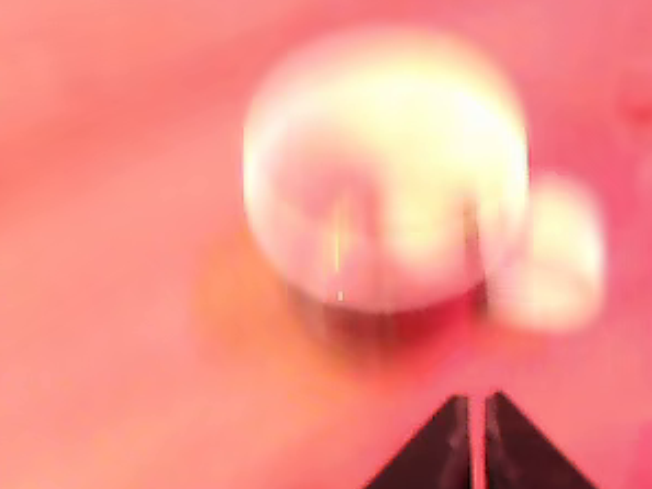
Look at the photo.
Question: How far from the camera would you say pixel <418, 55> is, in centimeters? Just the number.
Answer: 40.0

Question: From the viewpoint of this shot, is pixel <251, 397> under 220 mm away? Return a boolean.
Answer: false

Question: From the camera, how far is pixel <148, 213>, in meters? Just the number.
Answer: 0.369

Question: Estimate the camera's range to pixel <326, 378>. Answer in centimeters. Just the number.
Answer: 33.2

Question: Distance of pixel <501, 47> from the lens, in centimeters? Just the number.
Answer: 40.0

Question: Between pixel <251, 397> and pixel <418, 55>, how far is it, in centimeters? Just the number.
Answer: 15.7

